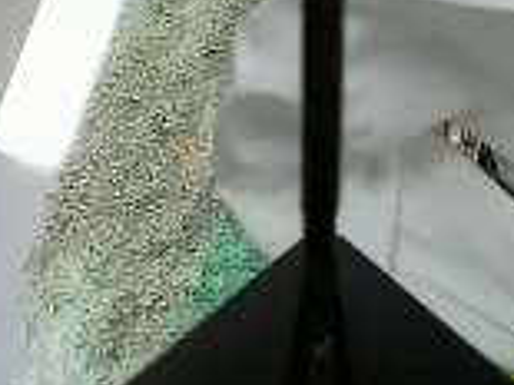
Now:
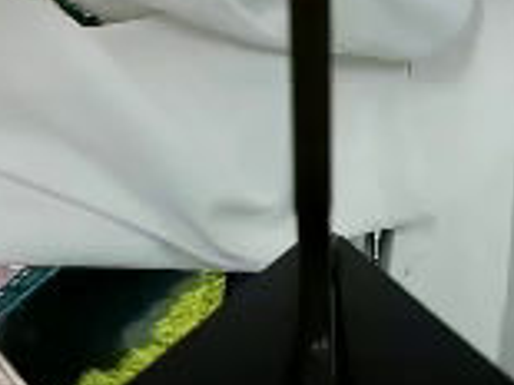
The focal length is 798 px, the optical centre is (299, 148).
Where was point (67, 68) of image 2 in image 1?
[493, 240]
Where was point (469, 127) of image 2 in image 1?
out of view
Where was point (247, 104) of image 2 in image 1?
out of view
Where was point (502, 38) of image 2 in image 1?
out of view
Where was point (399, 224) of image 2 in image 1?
out of view
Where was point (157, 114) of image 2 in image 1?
out of view
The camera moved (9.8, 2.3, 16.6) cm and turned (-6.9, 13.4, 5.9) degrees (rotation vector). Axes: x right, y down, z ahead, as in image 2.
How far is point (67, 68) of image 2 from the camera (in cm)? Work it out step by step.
Match in image 1: (493, 240)
Lens distortion: small
Corrected for the turn = (493, 240) rotated by (6.9, -13.4, -5.9) degrees = (305, 132)
Parallax in x = 305 - 67 = 238 px
Pixels from centre = 305 - 299 = 6 px
Depth = (focal length * move right - pixels from centre * move ahead) / parallax = (798 * 9.8 - 6 * 16.6) / 238 = (7820.4 - 99.6) / 238 = 7720.8 / 238 = 32.4 cm
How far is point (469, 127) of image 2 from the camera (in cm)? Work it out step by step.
Match in image 1: out of view, so can't triangulate
Estimated depth ≈ 37.8 cm
